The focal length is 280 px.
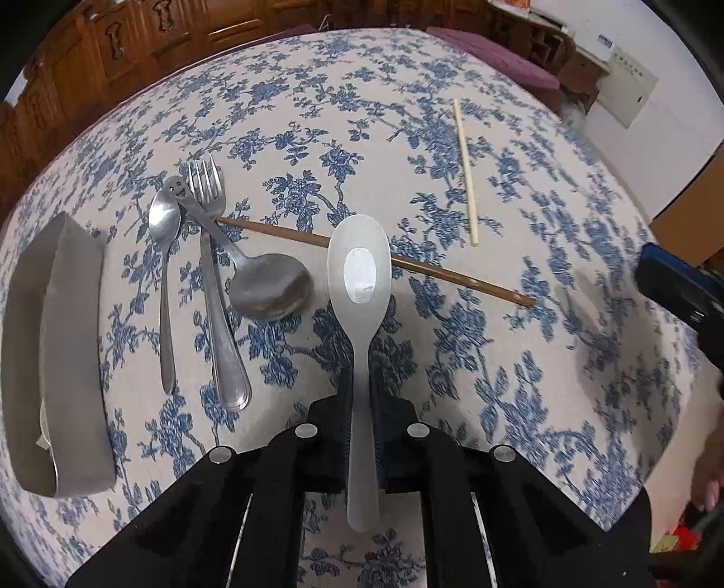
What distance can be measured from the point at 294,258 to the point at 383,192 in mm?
76

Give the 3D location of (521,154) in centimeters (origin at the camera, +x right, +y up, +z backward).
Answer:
(15.3, 14.7, -20.3)

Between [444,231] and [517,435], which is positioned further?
[444,231]

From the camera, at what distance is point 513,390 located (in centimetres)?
13.2

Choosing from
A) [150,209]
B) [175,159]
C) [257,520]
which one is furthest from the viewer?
[175,159]

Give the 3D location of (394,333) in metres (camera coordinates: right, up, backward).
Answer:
(0.017, -0.013, -0.142)

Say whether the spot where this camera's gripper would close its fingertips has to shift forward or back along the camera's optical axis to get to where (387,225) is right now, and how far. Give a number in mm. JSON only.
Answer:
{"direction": "forward", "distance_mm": 34}

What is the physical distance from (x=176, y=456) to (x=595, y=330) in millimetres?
278

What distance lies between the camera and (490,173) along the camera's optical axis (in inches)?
7.38

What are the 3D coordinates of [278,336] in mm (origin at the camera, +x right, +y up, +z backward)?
(-43, -15, -139)

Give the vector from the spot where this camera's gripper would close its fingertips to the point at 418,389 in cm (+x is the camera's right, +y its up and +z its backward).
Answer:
(2.9, -0.6, -0.2)

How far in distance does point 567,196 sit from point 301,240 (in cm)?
23.4

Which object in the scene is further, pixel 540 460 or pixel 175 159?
pixel 175 159

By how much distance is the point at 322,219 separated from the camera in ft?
0.542

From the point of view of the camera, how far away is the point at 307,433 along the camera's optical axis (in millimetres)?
79

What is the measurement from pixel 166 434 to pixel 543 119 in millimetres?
489

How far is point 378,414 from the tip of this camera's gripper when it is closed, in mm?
41

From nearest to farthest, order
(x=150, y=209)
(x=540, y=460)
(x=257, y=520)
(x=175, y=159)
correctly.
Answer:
(x=257, y=520) < (x=540, y=460) < (x=150, y=209) < (x=175, y=159)

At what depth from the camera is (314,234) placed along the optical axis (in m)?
0.161

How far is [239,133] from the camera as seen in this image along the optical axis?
0.658 feet

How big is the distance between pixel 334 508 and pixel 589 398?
0.547 ft

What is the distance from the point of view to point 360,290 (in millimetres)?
142

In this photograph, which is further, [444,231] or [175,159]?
[175,159]

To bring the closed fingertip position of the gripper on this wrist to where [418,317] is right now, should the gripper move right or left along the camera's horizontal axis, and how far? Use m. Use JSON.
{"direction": "right", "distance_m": 0.030}

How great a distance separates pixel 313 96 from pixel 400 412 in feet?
0.962

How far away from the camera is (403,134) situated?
20.0cm

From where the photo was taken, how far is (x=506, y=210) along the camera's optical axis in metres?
0.174
